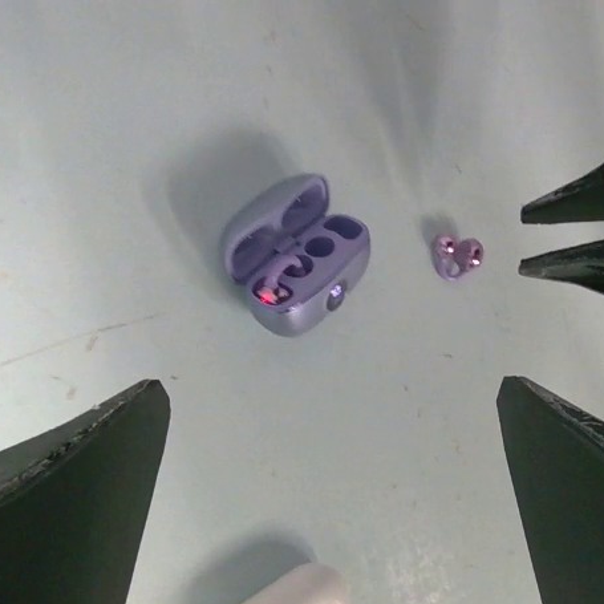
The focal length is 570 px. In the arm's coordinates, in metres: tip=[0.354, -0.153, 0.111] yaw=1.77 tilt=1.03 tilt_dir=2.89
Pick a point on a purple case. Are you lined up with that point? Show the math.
Purple case: pixel (282, 228)
Where the gripper would land, going straight down: (184, 369)
Gap right in the image: about 0.036 m
Gap up in the image: about 0.059 m
Image right, in the arm's axes = (cos(yaw), sin(yaw)) = (cos(1.77), sin(1.77)) = (-0.198, 0.980)
Image up, in the arm's axes = (-sin(yaw), cos(yaw)) = (-0.980, -0.198)
Move = gap right * image right + gap up * image up = 0.036 * (-0.198, 0.980) + 0.059 * (-0.980, -0.198) = (-0.065, 0.024) m
Goal = tip + move = (0.354, -0.153) + (-0.065, 0.024) = (0.289, -0.129) m
Length of the move = sqrt((-0.065)^2 + 0.024^2) = 0.069 m
Lined up (within 0.02 m)? 0.069 >= 0.02, so no
